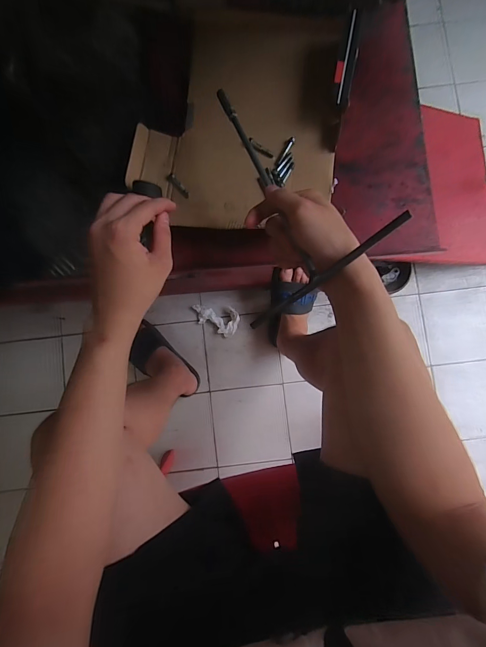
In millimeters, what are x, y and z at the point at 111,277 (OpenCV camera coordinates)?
(-123, -42, 309)

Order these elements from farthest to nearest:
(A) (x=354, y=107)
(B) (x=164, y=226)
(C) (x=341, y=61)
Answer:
(A) (x=354, y=107)
(C) (x=341, y=61)
(B) (x=164, y=226)

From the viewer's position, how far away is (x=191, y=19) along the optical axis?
427mm

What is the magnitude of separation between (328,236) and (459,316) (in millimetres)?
773

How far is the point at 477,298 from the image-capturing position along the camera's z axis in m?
0.873

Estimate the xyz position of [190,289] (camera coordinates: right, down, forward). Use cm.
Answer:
(-13.4, -8.7, 85.4)

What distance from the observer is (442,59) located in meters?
0.927

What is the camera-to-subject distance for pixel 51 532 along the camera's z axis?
0.875 feet

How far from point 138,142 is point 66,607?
49.1 centimetres

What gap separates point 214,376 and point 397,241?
0.575 meters

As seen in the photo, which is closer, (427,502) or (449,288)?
(427,502)

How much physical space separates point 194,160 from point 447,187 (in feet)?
2.435

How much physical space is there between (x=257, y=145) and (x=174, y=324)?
0.539m

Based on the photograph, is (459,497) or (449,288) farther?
(449,288)

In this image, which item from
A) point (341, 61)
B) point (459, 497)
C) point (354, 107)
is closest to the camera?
point (459, 497)

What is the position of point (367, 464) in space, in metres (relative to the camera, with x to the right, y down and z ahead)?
(0.122, 0.139, 0.325)

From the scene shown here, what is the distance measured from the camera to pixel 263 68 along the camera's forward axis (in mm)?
445

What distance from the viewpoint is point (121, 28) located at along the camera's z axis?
1.580 feet

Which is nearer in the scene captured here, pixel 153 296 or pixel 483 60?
pixel 153 296

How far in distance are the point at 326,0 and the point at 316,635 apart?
2.145ft

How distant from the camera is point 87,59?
0.472 meters

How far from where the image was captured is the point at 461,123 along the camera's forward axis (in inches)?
34.57

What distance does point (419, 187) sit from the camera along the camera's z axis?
443mm
